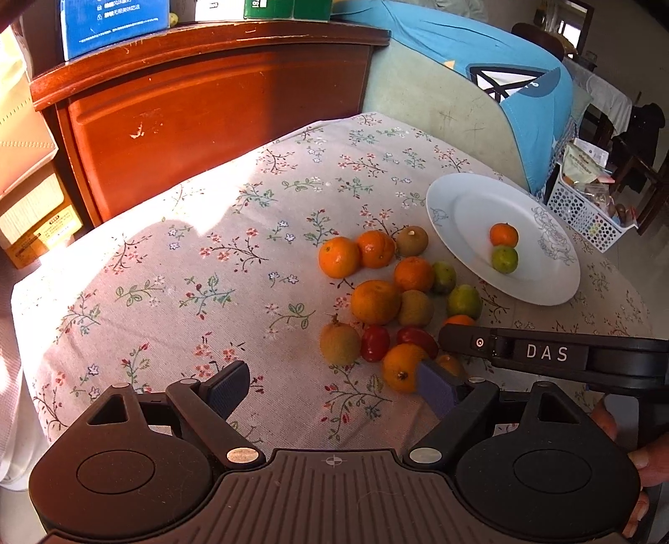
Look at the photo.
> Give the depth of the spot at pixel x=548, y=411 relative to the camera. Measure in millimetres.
78 millimetres
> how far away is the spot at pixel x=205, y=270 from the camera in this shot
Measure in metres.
0.236 metres
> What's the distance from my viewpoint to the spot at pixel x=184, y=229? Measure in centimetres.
26.1 centimetres
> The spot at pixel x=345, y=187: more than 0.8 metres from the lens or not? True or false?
false
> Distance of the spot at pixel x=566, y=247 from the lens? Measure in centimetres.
30.5 centimetres
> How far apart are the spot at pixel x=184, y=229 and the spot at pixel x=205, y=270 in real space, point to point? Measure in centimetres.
5.9 centimetres
